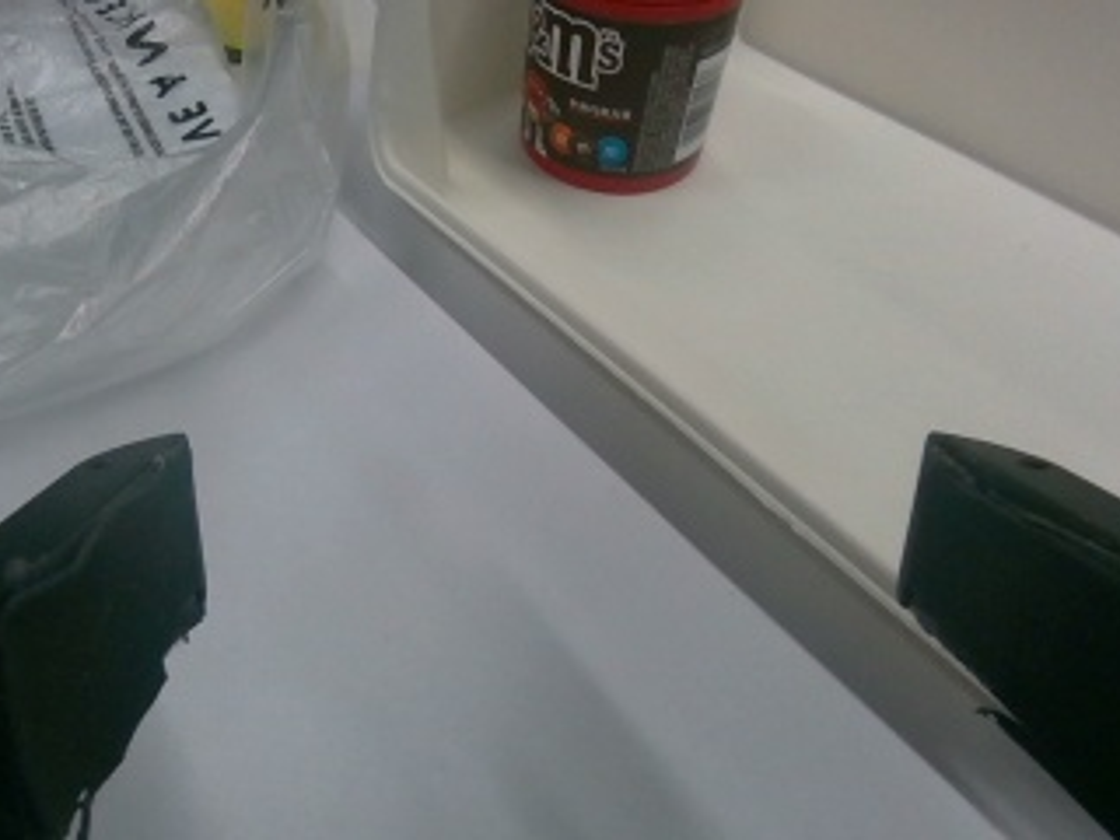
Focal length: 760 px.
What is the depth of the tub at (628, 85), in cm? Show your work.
Real size ≈ 5.8 cm
Edges: (526, 98), (712, 98)
Size in pixels = 712 - 526 = 186 px
Depth = focal length · real size / size in pixels = 760 · 5.8 / 186 = 23.7 cm
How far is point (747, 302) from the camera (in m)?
0.226
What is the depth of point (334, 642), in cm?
16.0
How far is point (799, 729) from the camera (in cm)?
15.5
